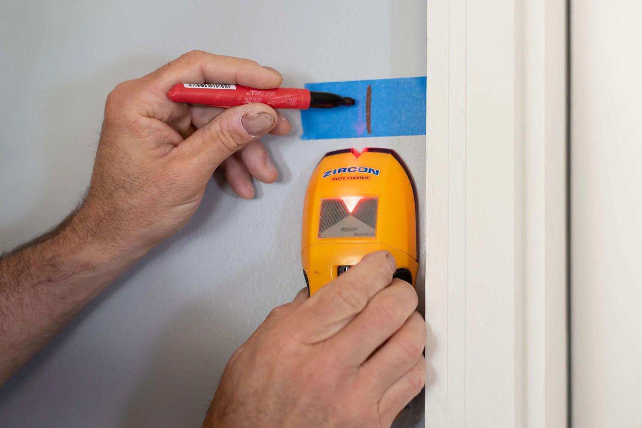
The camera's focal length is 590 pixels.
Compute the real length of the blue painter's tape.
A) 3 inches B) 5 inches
A

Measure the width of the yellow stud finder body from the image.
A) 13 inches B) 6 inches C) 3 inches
C

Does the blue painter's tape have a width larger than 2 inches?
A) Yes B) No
B

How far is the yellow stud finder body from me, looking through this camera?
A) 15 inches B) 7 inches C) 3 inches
A

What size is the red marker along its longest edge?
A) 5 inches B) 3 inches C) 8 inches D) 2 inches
A

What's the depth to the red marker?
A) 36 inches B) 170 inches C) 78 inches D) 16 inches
D

